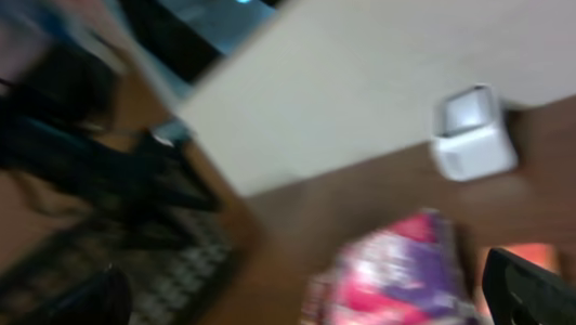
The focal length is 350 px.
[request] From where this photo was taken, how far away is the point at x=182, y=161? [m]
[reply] 0.334 meters.
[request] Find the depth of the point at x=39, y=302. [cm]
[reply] 49.7 centimeters.
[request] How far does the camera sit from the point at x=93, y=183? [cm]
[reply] 32.5 centimeters.
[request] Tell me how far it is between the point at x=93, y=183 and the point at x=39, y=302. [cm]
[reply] 29.8 centimeters.
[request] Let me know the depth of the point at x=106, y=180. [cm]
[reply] 31.4 centimeters.
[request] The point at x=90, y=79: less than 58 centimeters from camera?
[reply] Yes.
